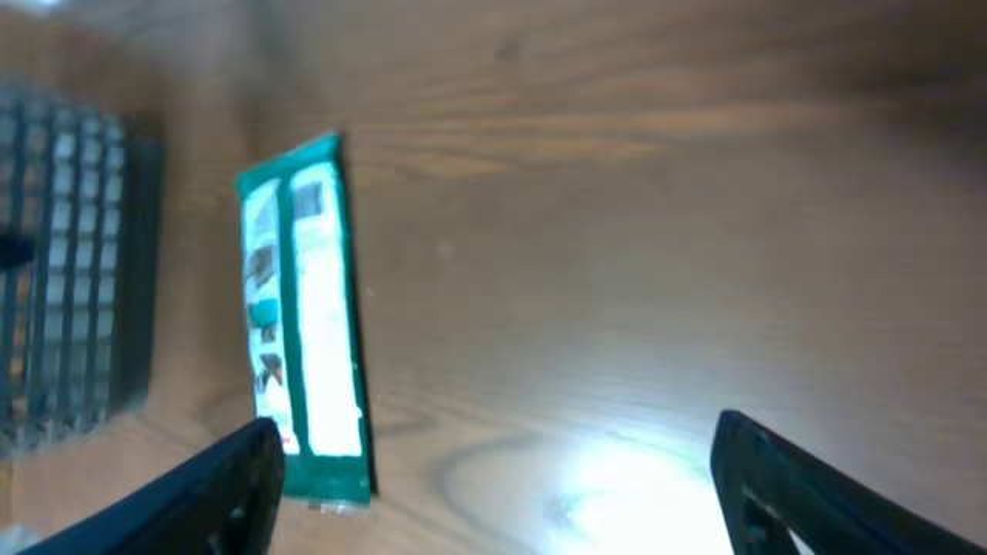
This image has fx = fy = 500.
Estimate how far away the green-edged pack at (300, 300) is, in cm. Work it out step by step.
Real span ≈ 30.6 cm
Endpoints: (287, 153), (320, 504)
Apparent span = √((320 − 287)² + (504 − 153)²) = 353 px
Distance from the camera = focal length × real span ÷ apparent span = 500 × 30.6 ÷ 353 = 43.3 cm
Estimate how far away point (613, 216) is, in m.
0.306
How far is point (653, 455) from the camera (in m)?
0.287
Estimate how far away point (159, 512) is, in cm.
6.2
